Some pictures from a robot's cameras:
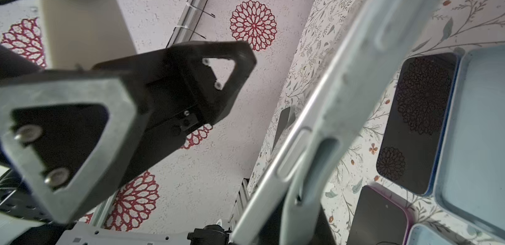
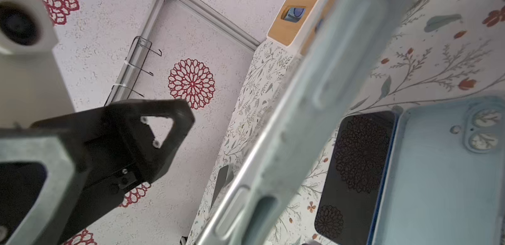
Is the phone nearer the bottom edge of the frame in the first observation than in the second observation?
no
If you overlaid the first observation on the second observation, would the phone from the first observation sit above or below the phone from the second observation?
above
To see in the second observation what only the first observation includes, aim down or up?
down
